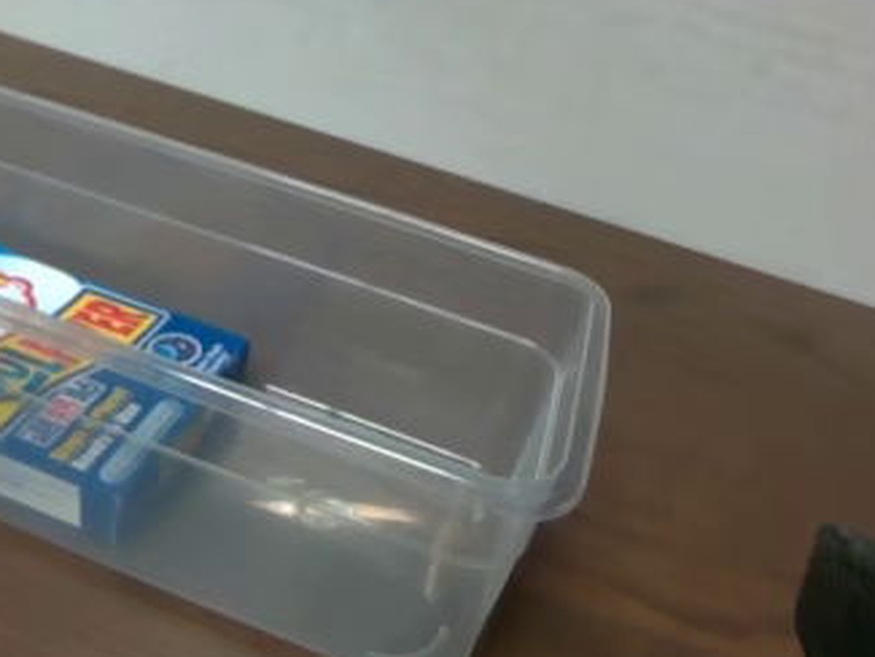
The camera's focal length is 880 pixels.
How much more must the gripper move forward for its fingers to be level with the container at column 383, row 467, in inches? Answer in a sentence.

The gripper's remaining advance to be level with the container at column 383, row 467 is 4.5 inches.

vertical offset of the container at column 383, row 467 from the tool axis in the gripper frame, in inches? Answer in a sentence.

The gripper's vertical error to the container at column 383, row 467, expressed in its own frame, is 2.7 inches down.

